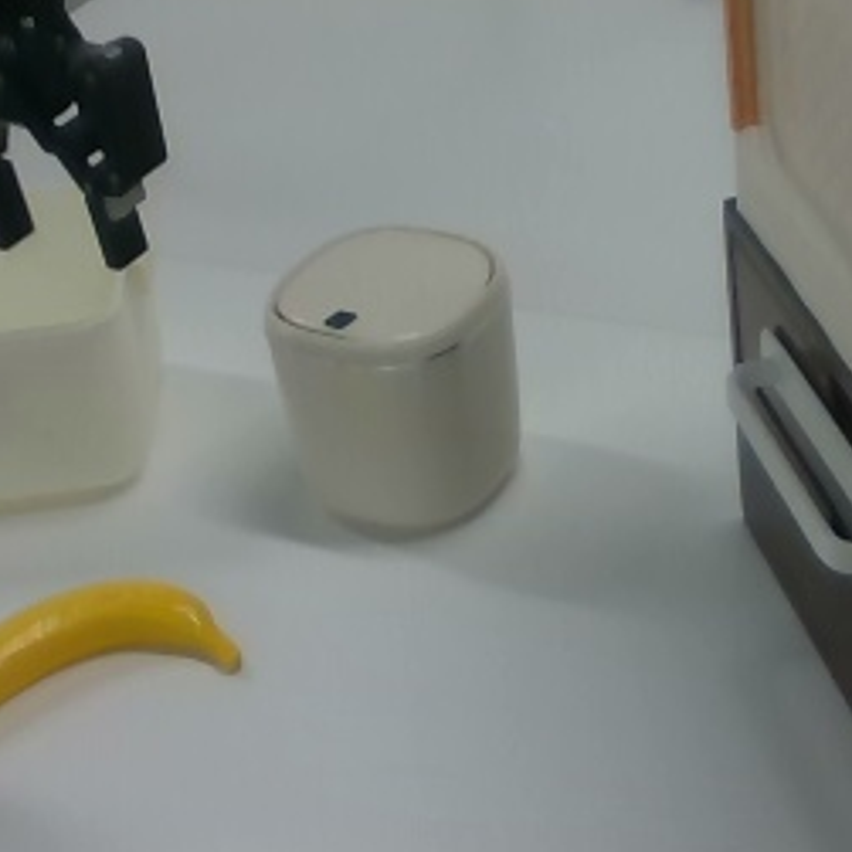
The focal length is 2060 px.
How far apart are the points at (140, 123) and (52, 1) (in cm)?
6.1
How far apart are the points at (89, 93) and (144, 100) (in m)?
0.025
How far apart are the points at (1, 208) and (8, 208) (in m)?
0.004
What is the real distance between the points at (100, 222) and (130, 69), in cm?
7.5
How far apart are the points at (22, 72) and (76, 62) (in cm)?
2.7
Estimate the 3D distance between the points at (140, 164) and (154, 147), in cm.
1.0
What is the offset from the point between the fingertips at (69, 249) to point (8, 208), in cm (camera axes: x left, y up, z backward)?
3.0, 1.9, -1.1
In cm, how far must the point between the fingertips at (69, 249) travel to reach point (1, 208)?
3.8
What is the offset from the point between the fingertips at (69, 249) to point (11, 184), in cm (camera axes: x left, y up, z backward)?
2.8, 3.0, -1.0
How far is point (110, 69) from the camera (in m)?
0.832
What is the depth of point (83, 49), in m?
0.841
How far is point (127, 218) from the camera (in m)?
0.885
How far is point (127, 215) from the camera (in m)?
0.885
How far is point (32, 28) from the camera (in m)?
0.840
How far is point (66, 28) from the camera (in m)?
0.851
